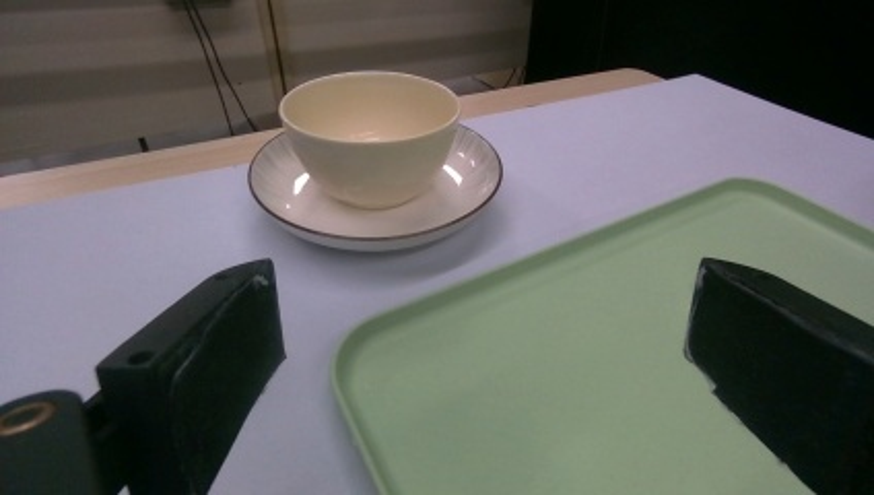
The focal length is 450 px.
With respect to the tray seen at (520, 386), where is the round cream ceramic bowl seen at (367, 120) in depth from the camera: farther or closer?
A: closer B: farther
B

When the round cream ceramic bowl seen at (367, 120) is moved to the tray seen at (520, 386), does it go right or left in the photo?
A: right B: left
A

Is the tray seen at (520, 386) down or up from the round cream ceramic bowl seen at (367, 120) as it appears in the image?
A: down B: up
A

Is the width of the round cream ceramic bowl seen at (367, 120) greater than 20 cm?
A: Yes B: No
B

